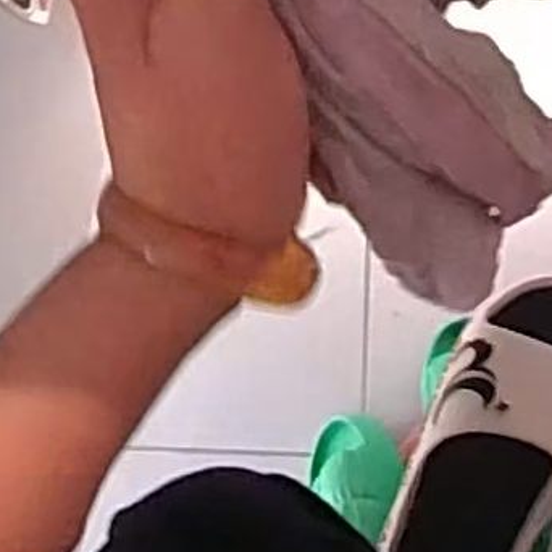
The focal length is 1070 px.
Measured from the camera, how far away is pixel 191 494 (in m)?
0.419

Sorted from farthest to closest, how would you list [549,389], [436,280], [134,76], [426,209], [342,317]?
[342,317] > [549,389] > [436,280] > [426,209] > [134,76]

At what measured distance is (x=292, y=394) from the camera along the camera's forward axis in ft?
2.729

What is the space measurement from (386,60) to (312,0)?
0.075 feet

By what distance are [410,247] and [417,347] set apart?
48.6 cm

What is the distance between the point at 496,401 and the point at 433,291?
0.839ft

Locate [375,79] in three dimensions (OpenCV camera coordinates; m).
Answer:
(0.024, -0.047, 0.261)

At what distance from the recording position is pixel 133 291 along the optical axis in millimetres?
277

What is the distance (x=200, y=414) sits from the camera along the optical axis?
2.779 ft

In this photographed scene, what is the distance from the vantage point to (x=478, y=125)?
28.7cm

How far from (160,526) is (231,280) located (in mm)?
168

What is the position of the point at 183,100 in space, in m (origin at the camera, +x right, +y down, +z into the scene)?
(-0.020, -0.039, 0.247)

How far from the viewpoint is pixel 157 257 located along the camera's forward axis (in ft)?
0.911

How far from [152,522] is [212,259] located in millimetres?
175

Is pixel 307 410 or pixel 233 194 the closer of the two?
pixel 233 194

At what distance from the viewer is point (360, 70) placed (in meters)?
0.259

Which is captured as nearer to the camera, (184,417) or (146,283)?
(146,283)

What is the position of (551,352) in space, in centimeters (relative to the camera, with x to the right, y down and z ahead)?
(16.9, 4.7, 64.5)

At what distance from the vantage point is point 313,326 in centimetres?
82.6

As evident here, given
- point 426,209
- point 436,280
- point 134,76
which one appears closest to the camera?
point 134,76

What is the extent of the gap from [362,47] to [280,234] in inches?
1.97

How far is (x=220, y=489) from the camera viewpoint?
420 millimetres
